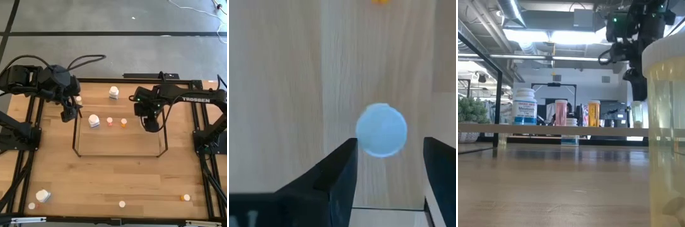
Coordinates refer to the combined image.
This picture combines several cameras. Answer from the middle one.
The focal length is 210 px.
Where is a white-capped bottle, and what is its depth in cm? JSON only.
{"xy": [382, 130], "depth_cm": 10.4}
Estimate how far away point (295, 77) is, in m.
0.172
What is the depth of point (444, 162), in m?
0.083
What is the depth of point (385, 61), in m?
0.165
